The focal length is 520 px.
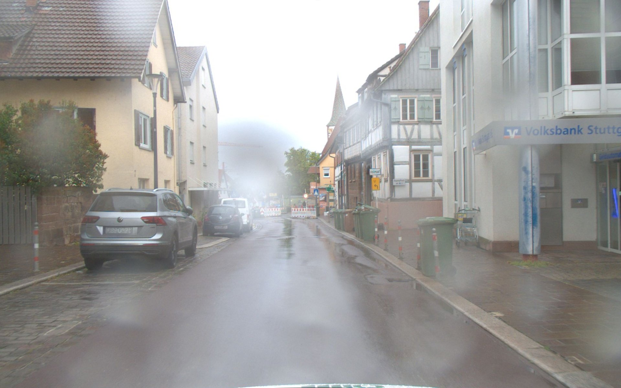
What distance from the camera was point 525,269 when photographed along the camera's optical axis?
10663mm

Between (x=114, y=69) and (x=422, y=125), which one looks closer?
(x=114, y=69)

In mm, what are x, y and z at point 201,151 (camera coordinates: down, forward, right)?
(-2684, 37539, -8170)

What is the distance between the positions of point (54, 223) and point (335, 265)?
28.3 feet

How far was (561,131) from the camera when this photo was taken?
10.7m

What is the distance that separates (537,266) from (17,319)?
30.4 feet

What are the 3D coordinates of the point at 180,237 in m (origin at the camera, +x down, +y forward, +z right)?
(0.97, 11.29, -2.92)

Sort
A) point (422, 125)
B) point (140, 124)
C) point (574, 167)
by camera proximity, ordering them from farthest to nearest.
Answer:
point (422, 125)
point (140, 124)
point (574, 167)

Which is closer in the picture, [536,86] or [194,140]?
[536,86]

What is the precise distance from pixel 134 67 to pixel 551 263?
717 inches

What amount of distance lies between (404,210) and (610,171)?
1374cm

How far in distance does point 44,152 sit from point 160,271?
616cm

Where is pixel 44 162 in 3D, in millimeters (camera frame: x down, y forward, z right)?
(-738, 14048, -7291)

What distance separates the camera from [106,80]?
22.6 meters

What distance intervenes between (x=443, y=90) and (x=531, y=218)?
36.9 feet

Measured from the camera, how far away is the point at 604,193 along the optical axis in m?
13.3

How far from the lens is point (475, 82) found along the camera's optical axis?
15.4 m

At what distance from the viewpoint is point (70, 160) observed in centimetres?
1437

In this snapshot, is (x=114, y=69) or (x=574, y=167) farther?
(x=114, y=69)

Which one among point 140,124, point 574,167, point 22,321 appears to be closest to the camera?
point 22,321

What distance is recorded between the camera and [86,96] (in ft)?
73.9

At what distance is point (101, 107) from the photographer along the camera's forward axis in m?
22.6

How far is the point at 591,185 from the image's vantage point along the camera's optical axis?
13363 mm
